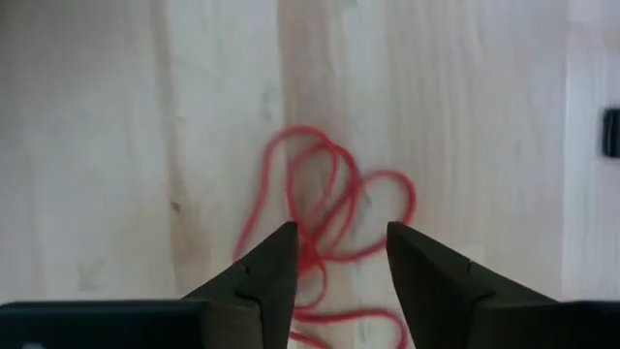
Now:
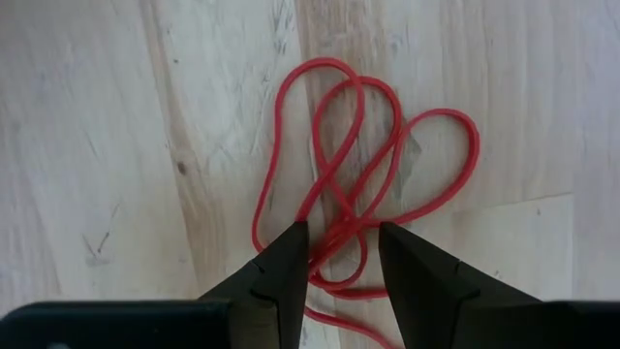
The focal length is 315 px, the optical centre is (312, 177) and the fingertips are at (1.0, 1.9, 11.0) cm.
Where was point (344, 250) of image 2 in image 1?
[307, 281]
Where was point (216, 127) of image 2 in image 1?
[210, 174]
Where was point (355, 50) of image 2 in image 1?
[325, 123]
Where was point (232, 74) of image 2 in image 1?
[228, 132]
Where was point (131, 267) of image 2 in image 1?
[118, 292]
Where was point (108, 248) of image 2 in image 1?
[98, 276]
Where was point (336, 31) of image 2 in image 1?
[312, 107]
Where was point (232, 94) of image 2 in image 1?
[226, 149]
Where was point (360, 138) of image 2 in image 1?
[325, 189]
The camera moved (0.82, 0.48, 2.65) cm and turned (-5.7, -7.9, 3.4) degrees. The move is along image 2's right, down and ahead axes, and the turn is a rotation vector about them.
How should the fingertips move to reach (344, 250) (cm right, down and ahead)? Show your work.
Match in image 1: (307, 281)
Lens distortion: small, but the point shifts too little to triangulate reliably
Depth ≈ 11.8 cm
Right of the camera = (x - centre x) × depth / focal length = (344 - 312) × 11.8 / 315 = 1.2 cm
Down from the camera = (y - centre y) × depth / focal length = (250 - 177) × 11.8 / 315 = 2.7 cm
From the fingertips = (right, down, depth) - fingertips = (1.2, 2.7, 11.8) - (1.0, 1.9, 11.0) = (0.2, 0.8, 0.8) cm
If I closed now, would that point be between the fingertips? maybe
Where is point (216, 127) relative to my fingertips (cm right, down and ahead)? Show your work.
Match in image 1: (210, 174)
Lens distortion: small
Without the rotation = (210, 174) rotated by (5.7, 7.9, -3.4) degrees = (255, 148)
Shift in x = 255 - 216 = 39 px
Pixels from centre = 255 - 312 = -57 px
Depth = (focal length × move right - pixels from centre × move ahead) / shift = (315 × 0.82 - (-57) × 2.65) / 39 = (258.3 - (-151.05)) / 39 = 409.35 / 39 = 10.5 cm
Right of the camera = (x - centre x) × depth / focal length = (216 - 312) × 10.5 / 315 = -3.2 cm
Down from the camera = (y - centre y) × depth / focal length = (127 - 177) × 10.5 / 315 = -1.7 cm
From the fingertips = (right, down, depth) - fingertips = (-3.2, -1.7, 10.5) - (1.0, 1.9, 11.0) = (-4.2, -3.6, -0.5) cm
If I closed now, would that point be between the fingertips? no
